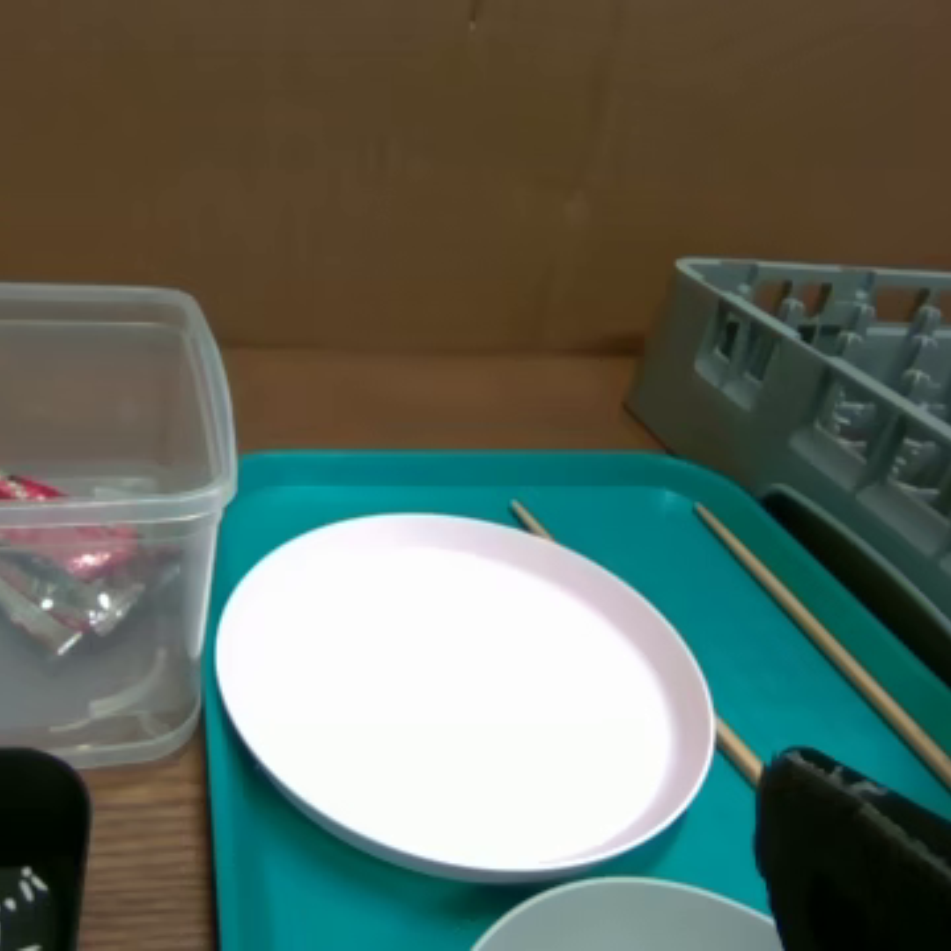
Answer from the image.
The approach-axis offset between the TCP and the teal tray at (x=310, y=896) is 4 inches.
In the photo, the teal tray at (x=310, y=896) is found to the left of the gripper.
